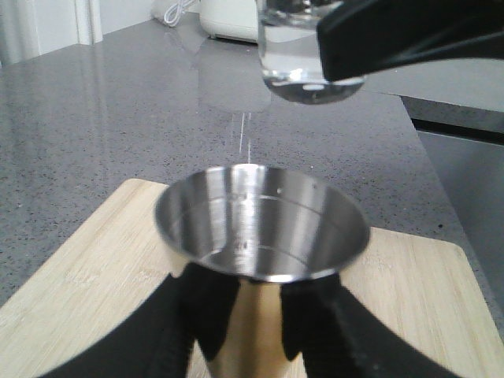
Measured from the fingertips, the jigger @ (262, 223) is 20 mm away.
